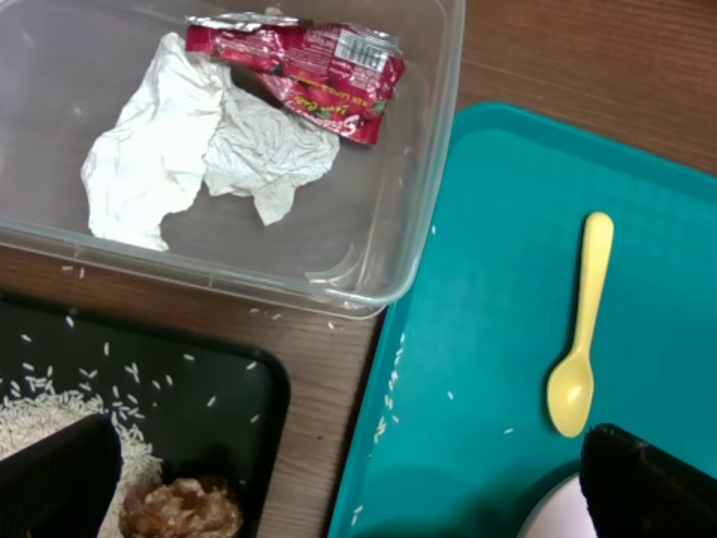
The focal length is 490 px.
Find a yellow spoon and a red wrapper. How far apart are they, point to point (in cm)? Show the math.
Yellow spoon: at (571, 375), depth ~ 33.0 cm
Red wrapper: at (329, 66), depth ~ 31.6 cm
Gap in the image plane ~ 26.3 cm
Depth gap = 33.0 - 31.6 = 1.4 cm
Total distance = sqrt(gap in the image plane**2 + depth gap**2) = sqrt(26.3**2 + 1.4**2) = 26.3 cm
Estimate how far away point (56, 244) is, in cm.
29.6
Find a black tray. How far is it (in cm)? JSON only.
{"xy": [206, 440], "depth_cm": 30.2}
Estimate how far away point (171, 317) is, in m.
0.312
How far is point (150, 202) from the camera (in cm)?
29.7
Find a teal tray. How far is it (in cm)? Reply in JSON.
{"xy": [465, 462], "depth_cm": 32.4}
